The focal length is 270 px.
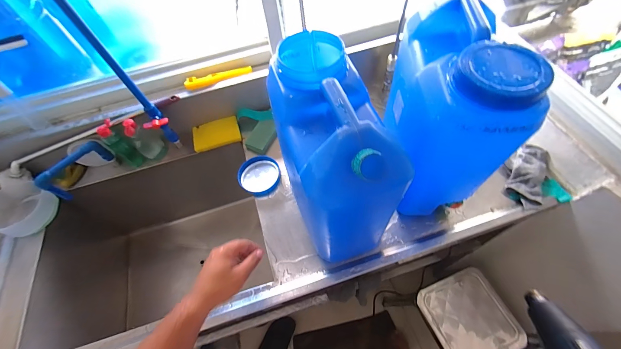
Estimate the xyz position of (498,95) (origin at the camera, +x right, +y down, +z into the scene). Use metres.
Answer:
(0.252, -0.105, 0.361)

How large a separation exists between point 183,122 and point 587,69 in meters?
2.257

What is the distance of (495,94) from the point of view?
361 mm

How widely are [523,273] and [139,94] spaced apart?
1.289 meters

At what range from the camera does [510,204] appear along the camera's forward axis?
0.709 metres

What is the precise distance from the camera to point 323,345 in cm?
133.6

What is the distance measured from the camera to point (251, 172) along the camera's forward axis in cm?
80.6

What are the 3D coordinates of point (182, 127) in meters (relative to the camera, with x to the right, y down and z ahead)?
(-0.408, -0.148, 0.857)

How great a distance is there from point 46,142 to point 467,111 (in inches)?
41.08

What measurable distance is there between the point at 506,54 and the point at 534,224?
65.7cm

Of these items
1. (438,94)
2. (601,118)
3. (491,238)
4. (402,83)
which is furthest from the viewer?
(491,238)

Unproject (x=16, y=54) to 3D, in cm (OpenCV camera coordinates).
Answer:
(-90.3, -36.9, 82.7)

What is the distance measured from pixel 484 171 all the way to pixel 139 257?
123.3 centimetres

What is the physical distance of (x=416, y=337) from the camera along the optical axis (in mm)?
1330

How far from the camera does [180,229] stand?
1216 mm

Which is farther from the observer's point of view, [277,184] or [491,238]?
[491,238]

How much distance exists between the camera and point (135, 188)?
102.8 centimetres

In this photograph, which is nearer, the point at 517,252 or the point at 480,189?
the point at 480,189

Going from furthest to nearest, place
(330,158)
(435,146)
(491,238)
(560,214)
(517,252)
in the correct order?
(491,238)
(517,252)
(560,214)
(435,146)
(330,158)

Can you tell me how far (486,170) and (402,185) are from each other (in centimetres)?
21.8

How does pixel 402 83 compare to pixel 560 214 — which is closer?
pixel 402 83

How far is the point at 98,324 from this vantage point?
88.0 centimetres

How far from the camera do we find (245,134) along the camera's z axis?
2.912ft
